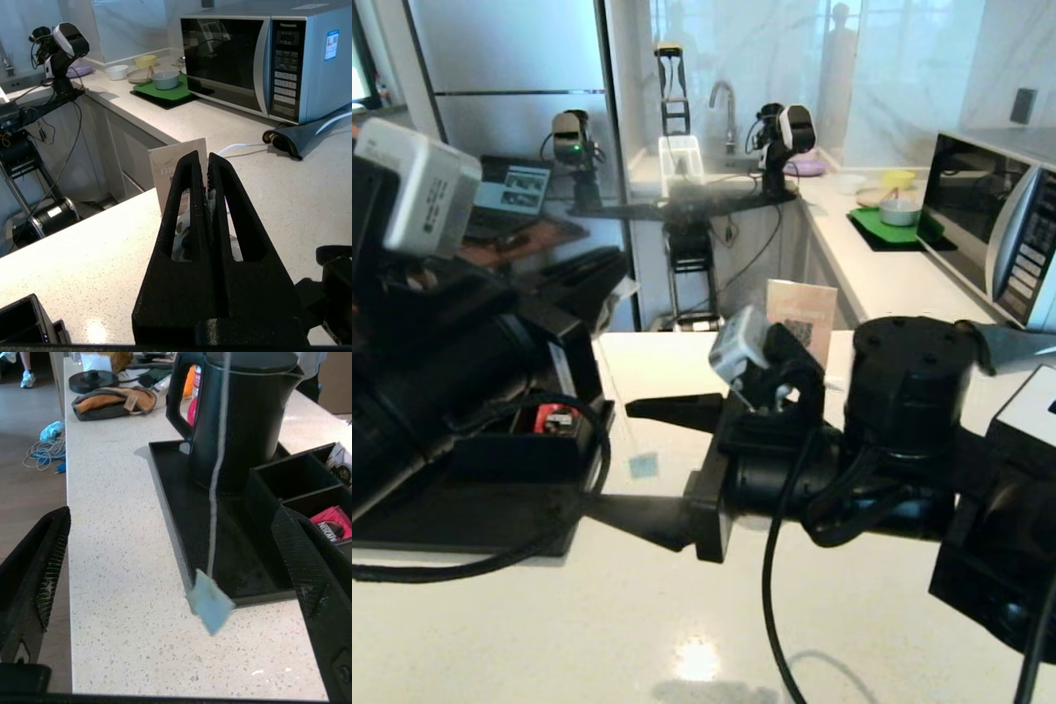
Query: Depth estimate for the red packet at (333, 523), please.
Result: Roughly 15.5 inches.
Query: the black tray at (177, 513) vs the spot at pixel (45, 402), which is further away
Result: The spot at pixel (45, 402).
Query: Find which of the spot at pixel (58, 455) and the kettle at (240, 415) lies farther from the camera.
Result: The spot at pixel (58, 455).
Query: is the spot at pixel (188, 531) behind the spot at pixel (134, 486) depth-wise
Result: No.
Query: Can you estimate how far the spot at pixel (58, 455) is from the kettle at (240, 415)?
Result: Roughly 77.0 inches.
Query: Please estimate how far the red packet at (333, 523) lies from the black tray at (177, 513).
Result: Roughly 8.1 inches.
